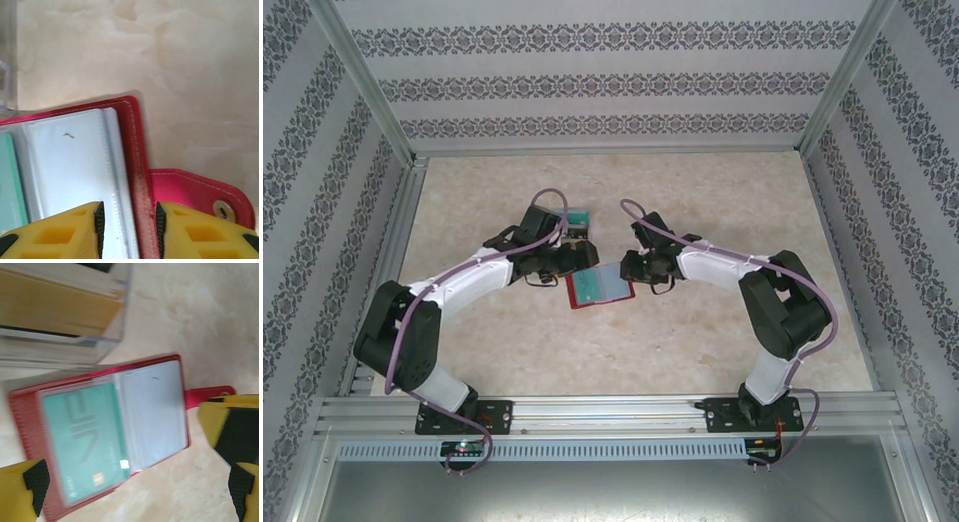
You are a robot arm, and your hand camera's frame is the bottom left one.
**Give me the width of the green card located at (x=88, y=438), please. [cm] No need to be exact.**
6 cm

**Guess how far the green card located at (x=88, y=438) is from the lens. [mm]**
It's about 164 mm away.

